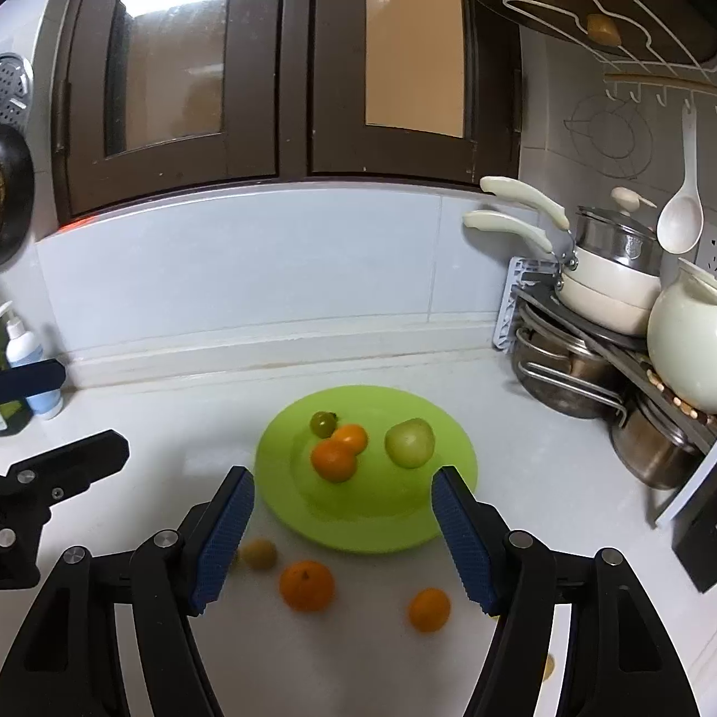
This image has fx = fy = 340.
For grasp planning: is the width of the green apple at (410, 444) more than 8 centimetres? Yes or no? no
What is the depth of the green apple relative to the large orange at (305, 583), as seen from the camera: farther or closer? farther
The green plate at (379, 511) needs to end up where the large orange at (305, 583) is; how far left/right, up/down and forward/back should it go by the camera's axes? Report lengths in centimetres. 5.9 centimetres left, 2.3 centimetres down and 8.4 centimetres back
